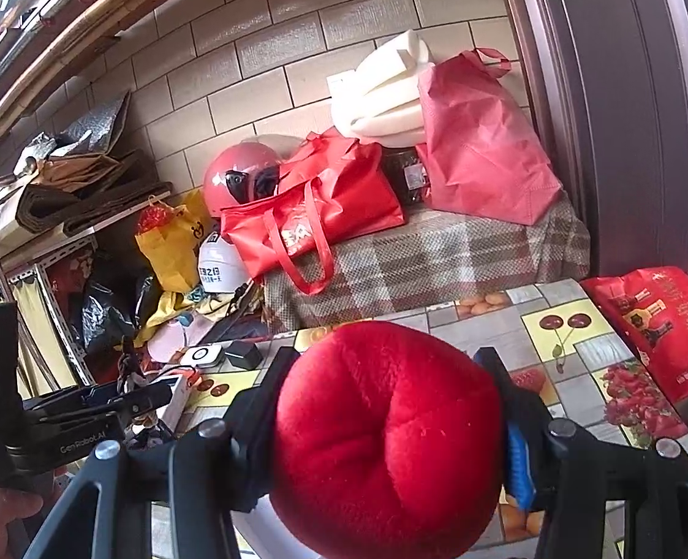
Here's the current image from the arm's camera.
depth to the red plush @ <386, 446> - 3 inches
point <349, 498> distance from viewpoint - 3 inches
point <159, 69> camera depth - 39 inches
